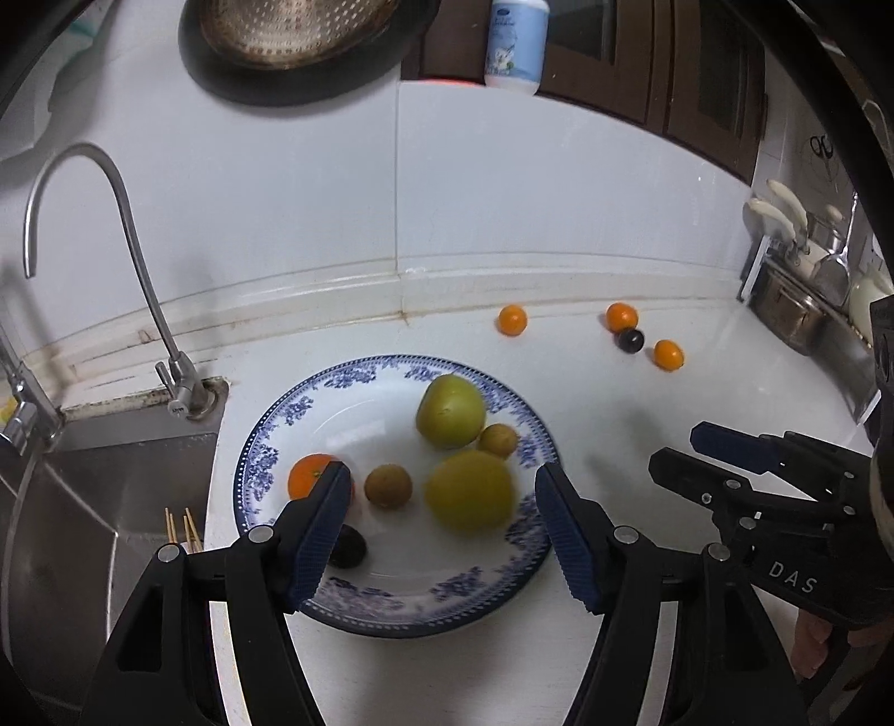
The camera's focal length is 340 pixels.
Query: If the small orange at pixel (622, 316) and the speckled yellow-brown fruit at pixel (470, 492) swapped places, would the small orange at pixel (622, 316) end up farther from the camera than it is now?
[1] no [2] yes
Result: 1
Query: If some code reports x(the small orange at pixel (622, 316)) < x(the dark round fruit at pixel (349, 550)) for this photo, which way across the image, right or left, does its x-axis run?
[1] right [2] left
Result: 2
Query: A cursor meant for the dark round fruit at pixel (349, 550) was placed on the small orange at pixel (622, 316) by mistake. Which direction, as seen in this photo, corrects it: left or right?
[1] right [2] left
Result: 2
